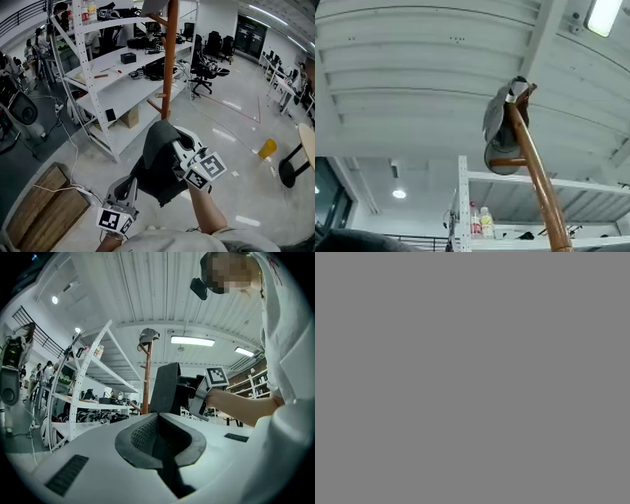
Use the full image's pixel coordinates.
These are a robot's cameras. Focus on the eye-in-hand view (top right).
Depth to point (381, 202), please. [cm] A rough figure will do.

550

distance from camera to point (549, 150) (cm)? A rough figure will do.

235

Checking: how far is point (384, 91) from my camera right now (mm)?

1741

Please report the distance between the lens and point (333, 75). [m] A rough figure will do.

1.55

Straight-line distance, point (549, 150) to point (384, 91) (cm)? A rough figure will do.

209

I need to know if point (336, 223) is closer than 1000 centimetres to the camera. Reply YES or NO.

YES

